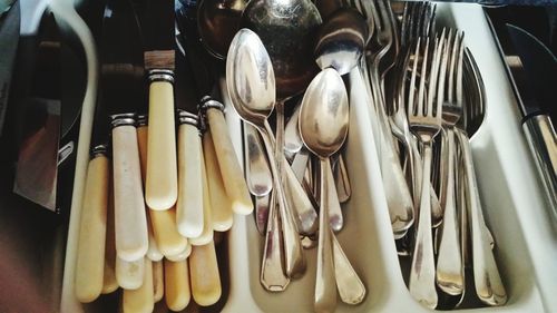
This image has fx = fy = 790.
Query: does the camera sit more than 40 in from the surface at (505, 51)
Result: no
Query: Calculate the distance from the silver handle at (480, 237) to the surface at (184, 207). Tell me briefly.
Result: approx 8.2 in
Query: How far into the scene is the silver handle at (480, 237), counting from the camera? Answer in a sentence.
Result: The silver handle at (480, 237) sits about 21.3 in away.
Query: Compute the norm of the vector from the surface at (505, 51) to the spoon bowl at (251, 78). Tell me briefly.
Result: Straight line: 8.6 in.
Query: Along the viewing direction, how far away is the surface at (277, 142)? Tell me briefly.
Result: Roughly 22.0 in.
Query: Checking: how far is the spoon bowl at (251, 78) from my camera right now? Answer in a sentence.
Result: The camera is 22.1 in from the spoon bowl at (251, 78).
